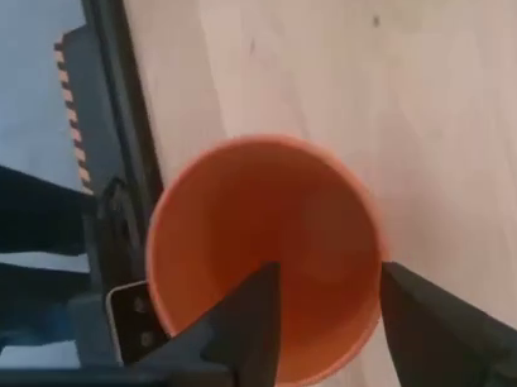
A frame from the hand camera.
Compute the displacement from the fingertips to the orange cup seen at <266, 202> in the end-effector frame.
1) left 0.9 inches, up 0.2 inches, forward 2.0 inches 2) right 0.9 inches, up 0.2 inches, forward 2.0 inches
1
